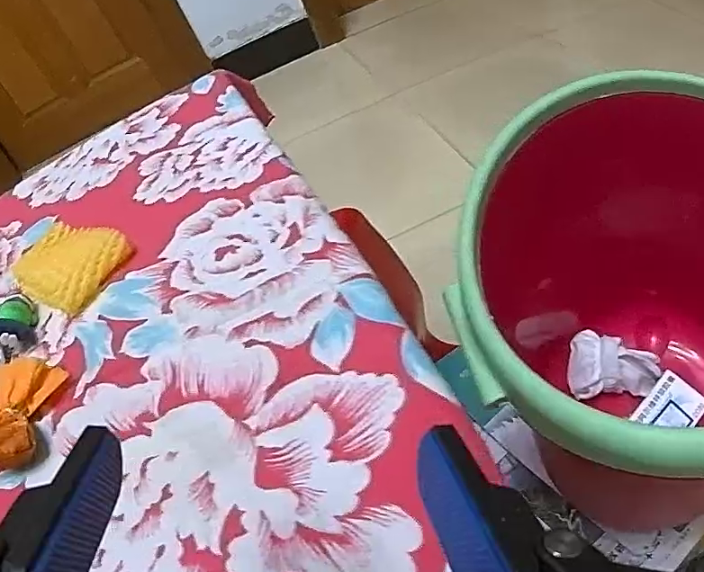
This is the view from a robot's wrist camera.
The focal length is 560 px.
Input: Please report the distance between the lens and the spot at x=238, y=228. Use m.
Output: 0.299 m
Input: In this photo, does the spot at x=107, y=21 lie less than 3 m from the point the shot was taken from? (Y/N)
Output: Y
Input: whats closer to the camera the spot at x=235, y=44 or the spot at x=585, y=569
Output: the spot at x=585, y=569
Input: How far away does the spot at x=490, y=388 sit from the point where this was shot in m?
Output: 0.253 m
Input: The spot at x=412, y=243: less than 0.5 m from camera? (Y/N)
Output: N
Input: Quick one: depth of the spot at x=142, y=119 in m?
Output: 0.454 m
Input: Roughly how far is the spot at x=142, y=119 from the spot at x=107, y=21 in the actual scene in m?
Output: 1.540 m
